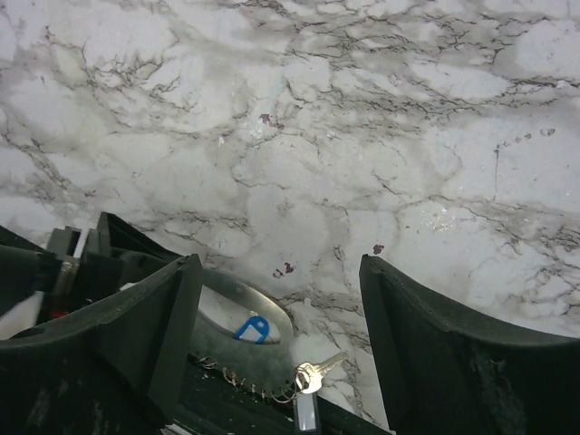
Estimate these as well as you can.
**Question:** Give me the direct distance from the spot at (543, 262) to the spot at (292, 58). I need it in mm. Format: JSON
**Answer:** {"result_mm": 265}

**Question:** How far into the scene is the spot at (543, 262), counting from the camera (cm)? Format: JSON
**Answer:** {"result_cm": 27.0}

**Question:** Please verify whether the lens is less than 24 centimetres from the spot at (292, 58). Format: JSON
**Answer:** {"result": false}

